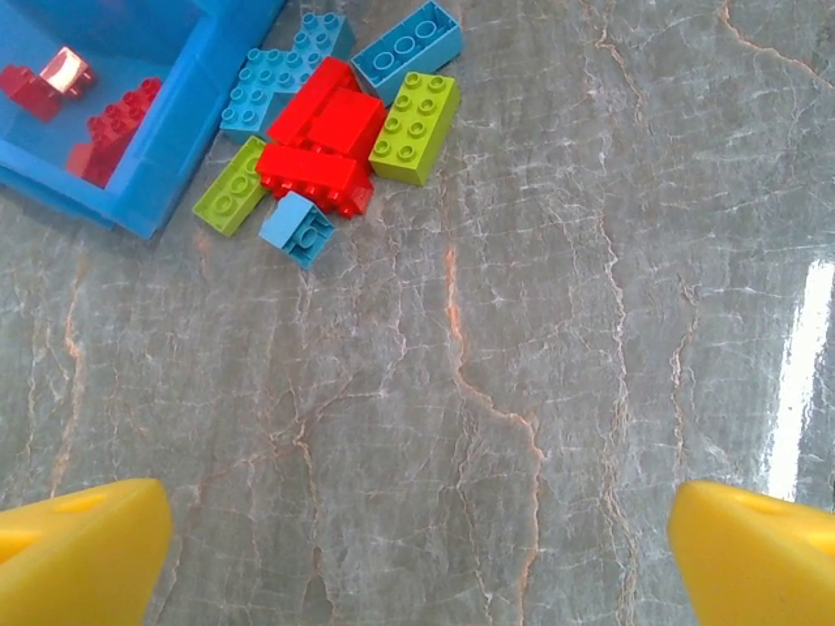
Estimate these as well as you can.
[INFO] the blue bin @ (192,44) offset from gripper (L/R) (mm): left: 141
[INFO] the small light blue plastic brick @ (296,227) lateral displacement from the gripper axis (mm): left: 68
[INFO] the small light blue plastic brick @ (296,227) forward distance from tips along the approach axis (mm): 206
[INFO] gripper advance to level with the blue bin (mm): 286
[INFO] gripper line to the blue bin, vertical (wrist cam) (mm): up: 85
[INFO] fingers to the yellow-green brick @ (419,120) forward along the approach axis (mm): 248
[INFO] Image-frame vertical shift to point the fingers at the yellow-green brick @ (419,120): up
